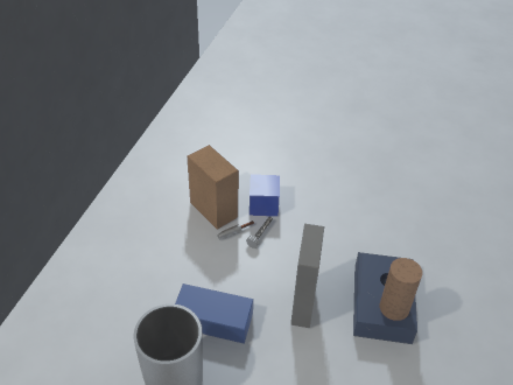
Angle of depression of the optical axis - 46 degrees
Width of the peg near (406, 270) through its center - 1.1 inches
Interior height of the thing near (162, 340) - 3.1 inches
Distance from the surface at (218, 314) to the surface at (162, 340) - 2.3 inches
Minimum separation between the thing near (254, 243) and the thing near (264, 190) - 0.3 inches
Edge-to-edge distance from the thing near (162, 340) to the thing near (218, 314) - 1.0 inches
